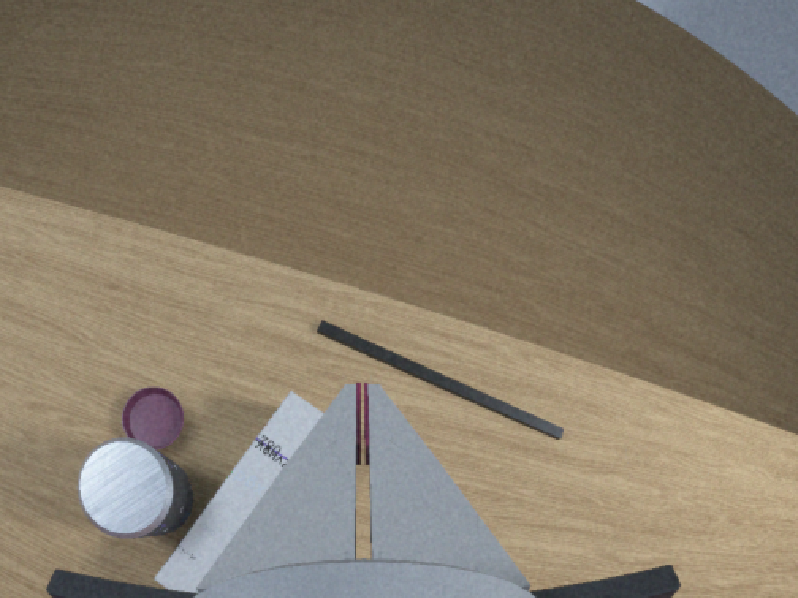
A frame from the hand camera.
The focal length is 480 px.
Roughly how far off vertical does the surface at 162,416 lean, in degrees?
90°.
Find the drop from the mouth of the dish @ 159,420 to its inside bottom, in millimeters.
11 mm.
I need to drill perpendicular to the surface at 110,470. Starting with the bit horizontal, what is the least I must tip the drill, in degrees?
90°.
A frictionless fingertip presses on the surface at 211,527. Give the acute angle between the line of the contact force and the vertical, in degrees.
0°.
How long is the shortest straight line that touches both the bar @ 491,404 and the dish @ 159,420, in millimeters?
153 mm.
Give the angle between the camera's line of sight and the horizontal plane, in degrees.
59°.
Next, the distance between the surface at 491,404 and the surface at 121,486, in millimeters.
360 mm.
